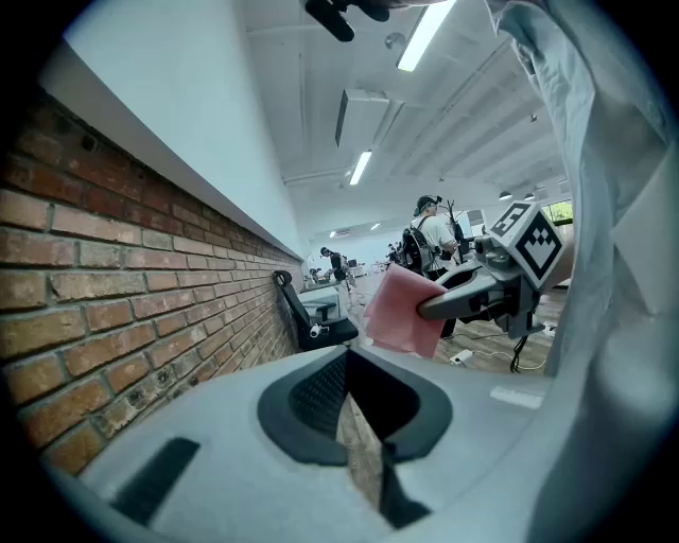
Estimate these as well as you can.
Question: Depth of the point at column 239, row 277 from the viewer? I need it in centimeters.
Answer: 81 cm

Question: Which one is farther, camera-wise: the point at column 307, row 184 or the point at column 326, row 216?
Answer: the point at column 326, row 216

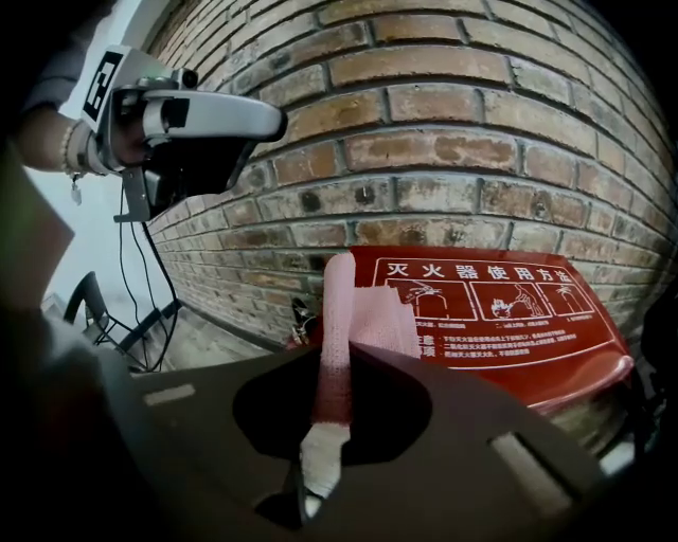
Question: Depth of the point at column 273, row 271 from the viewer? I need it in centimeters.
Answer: 37 cm

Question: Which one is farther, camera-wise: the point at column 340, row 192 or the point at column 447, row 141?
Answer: the point at column 340, row 192

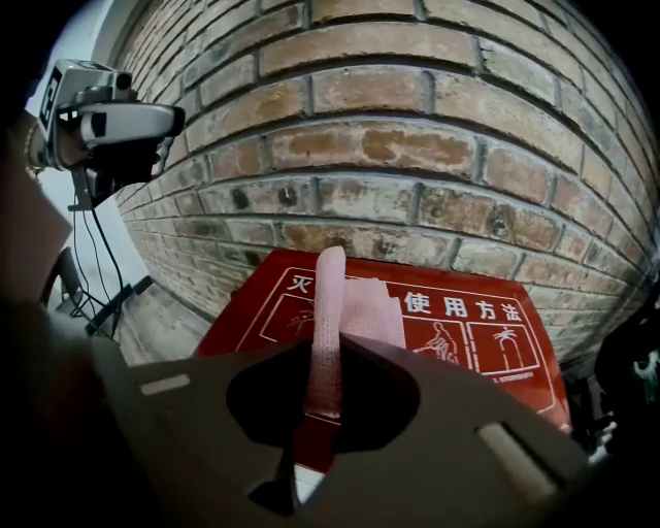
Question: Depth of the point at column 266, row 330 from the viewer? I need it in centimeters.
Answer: 12 cm

